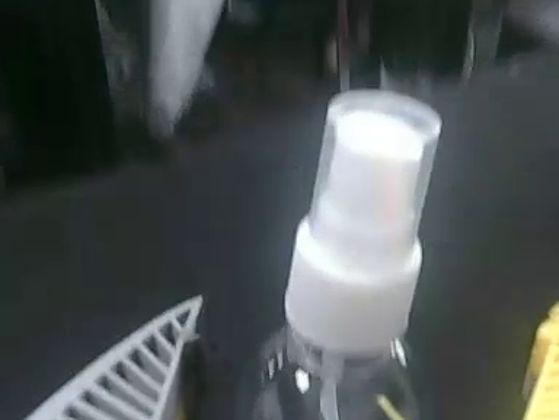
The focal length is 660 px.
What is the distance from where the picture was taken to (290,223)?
0.335m

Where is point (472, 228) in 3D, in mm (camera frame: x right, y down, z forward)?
(97, 9, 332)

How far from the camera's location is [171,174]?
0.376m

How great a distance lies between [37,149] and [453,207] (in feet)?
3.186

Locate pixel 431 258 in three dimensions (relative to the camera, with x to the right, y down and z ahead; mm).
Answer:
(72, 23, 312)

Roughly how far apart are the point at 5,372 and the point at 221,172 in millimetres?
165

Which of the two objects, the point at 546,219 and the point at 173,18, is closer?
the point at 546,219

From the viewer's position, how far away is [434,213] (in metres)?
0.342

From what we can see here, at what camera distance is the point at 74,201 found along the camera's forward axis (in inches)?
13.94

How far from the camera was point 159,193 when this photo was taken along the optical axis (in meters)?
0.360

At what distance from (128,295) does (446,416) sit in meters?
0.142

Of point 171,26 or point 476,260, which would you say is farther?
point 171,26

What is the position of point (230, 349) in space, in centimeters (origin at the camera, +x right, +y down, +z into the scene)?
(-2.0, 5.6, 26.5)

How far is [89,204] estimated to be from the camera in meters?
0.351

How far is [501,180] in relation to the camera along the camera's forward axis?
0.370 m

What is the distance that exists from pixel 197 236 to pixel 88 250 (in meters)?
0.052

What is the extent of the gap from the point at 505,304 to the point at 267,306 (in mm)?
104

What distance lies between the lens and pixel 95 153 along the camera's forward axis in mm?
1146

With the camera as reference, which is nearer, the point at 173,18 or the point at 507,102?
the point at 507,102

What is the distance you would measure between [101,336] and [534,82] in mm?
357

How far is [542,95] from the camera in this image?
0.458 metres

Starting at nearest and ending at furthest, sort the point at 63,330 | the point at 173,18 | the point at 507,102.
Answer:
the point at 63,330, the point at 507,102, the point at 173,18

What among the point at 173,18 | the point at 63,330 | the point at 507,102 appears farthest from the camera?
the point at 173,18
